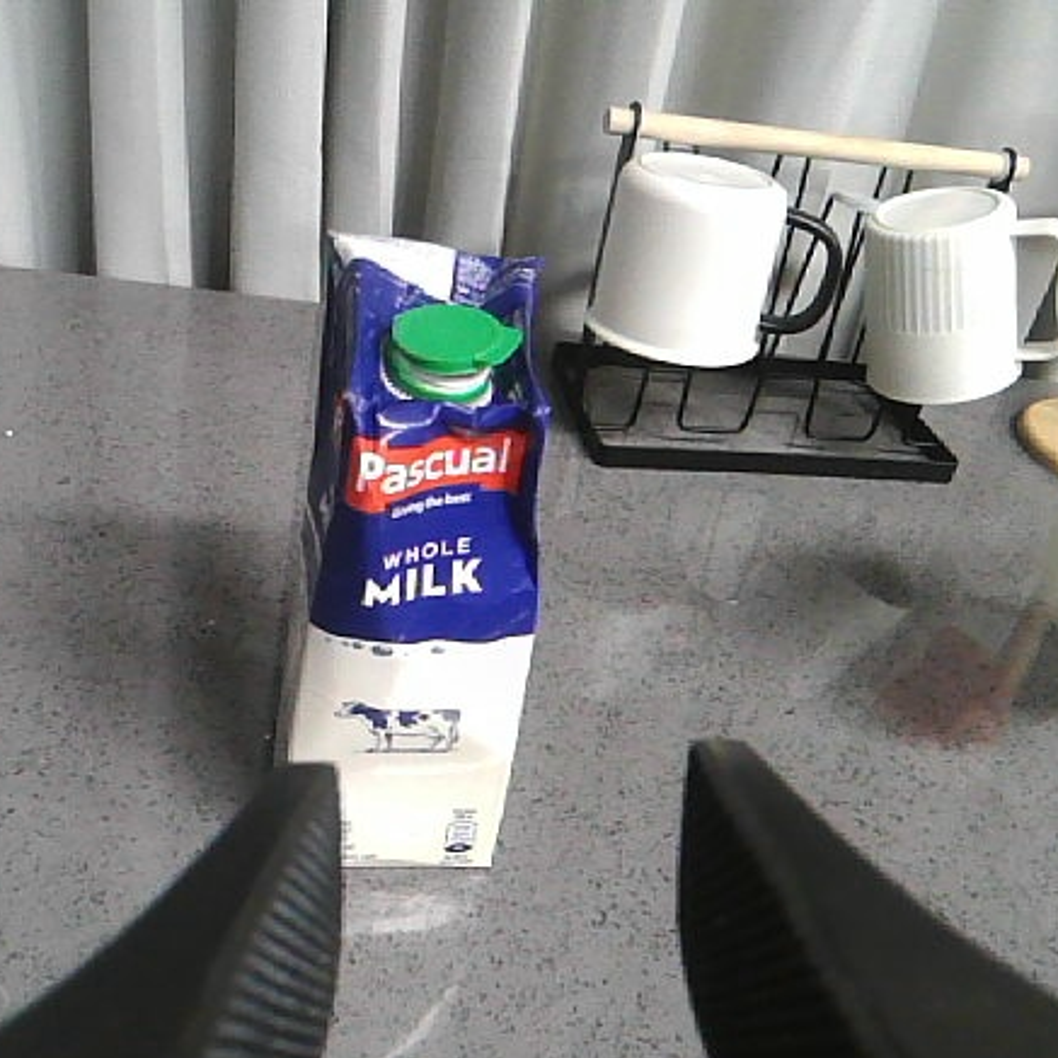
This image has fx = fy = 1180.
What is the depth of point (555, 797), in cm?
45.0
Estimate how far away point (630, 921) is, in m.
0.407
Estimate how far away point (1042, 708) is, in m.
0.547
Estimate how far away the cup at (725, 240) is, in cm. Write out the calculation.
Actual size ~ 10.3 cm
Edges: (697, 366), (743, 166)
Size in pixels = sqrt((743 - 697)**2 + (366 - 166)**2) = 205 px
Distance from the camera = focal length * actual size / size in pixels = 1180 * 10.3 / 205 = 59.3 cm
